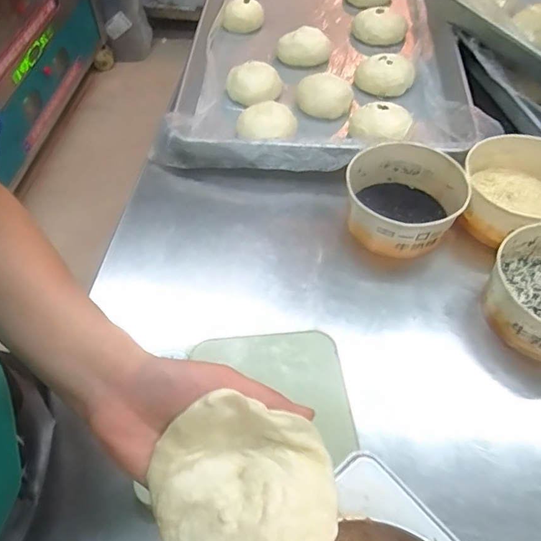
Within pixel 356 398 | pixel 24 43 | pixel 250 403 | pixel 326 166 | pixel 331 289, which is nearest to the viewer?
pixel 250 403

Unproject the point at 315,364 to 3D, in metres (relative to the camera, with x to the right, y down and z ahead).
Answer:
(0.042, 0.089, 0.479)

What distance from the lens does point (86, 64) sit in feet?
7.740

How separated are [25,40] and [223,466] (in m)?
1.944

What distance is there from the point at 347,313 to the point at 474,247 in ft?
0.617

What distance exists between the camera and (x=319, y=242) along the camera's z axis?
0.603m

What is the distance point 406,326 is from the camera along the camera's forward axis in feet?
1.759

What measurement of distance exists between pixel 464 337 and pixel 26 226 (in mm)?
434

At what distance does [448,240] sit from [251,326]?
266 mm

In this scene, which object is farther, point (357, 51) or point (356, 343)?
point (357, 51)

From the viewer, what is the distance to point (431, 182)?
62.3cm

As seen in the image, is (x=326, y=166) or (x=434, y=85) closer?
(x=326, y=166)

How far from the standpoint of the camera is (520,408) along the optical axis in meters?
0.497

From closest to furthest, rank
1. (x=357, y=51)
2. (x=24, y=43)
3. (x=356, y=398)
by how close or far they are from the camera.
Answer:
(x=356, y=398), (x=357, y=51), (x=24, y=43)

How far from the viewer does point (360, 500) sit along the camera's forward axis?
29.3 cm

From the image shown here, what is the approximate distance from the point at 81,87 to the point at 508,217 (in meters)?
2.431

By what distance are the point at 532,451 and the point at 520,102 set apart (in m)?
0.454

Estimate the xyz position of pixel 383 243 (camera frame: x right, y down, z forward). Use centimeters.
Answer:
(12.7, -3.1, 57.4)

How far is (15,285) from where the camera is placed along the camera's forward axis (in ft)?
1.036

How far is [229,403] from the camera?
273 mm

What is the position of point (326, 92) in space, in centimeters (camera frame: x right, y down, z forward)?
(8.1, -26.4, 73.6)

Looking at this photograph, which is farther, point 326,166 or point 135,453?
point 326,166

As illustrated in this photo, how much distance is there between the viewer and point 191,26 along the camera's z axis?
8.573ft
